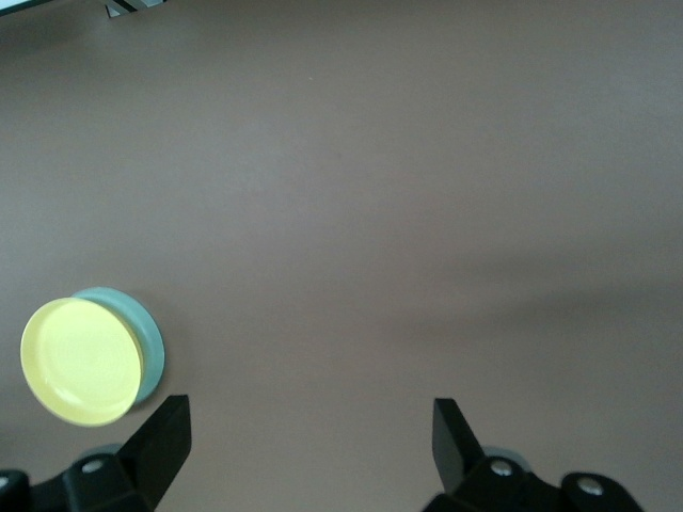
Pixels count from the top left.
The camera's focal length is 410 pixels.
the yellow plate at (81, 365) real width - 18.0 cm
